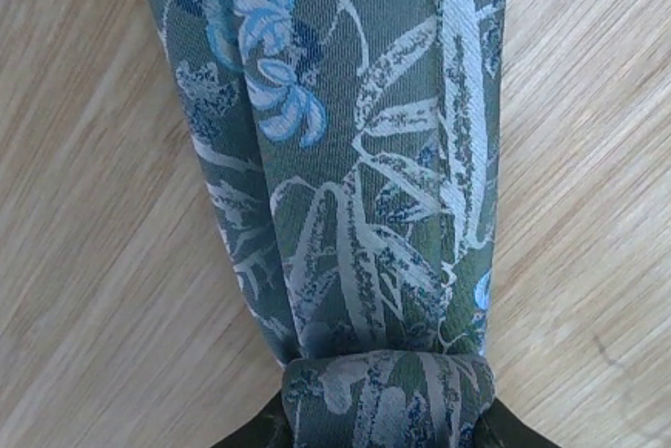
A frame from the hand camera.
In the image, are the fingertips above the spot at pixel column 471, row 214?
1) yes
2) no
2
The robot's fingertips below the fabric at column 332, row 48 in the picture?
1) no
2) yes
2
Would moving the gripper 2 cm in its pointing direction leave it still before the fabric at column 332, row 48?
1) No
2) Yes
1
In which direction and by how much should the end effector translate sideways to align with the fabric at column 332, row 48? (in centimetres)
left 0.7 cm
